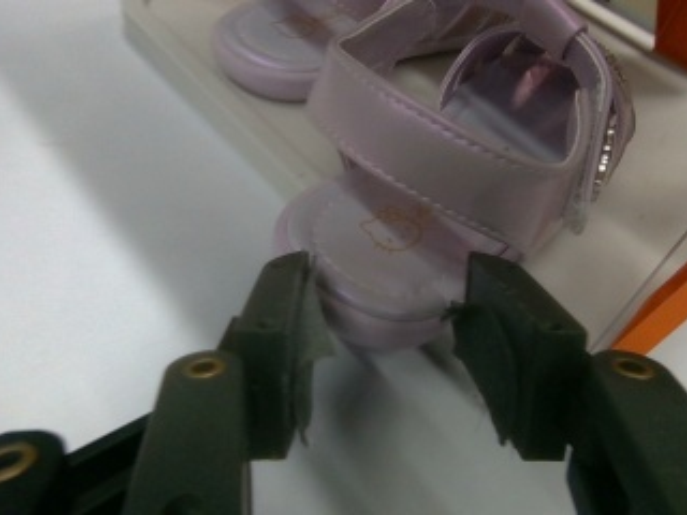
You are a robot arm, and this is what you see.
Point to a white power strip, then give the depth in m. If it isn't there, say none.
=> none
Looking at this photo, what's the depth of the lilac strapped sandal at (449, 162)? If it isn't there, say none.
=> 0.111 metres
